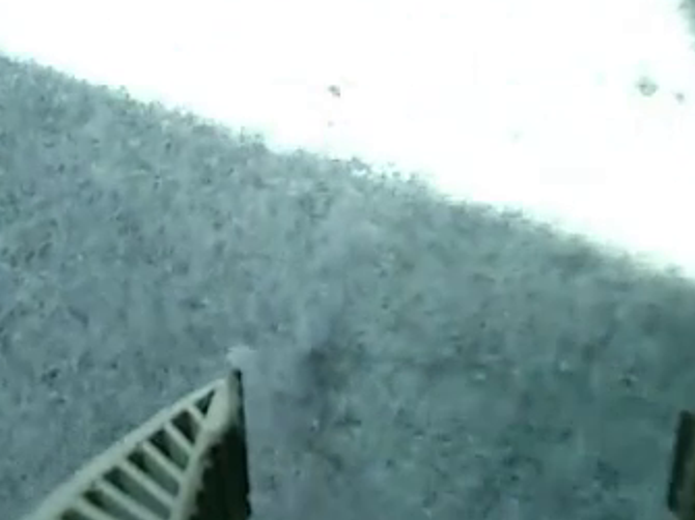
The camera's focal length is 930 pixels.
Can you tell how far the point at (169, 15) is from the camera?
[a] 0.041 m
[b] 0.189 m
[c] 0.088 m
[b]
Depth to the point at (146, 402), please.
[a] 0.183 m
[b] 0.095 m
[a]
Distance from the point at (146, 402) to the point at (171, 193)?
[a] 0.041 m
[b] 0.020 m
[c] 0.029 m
[a]
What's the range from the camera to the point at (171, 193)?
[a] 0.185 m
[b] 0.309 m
[a]
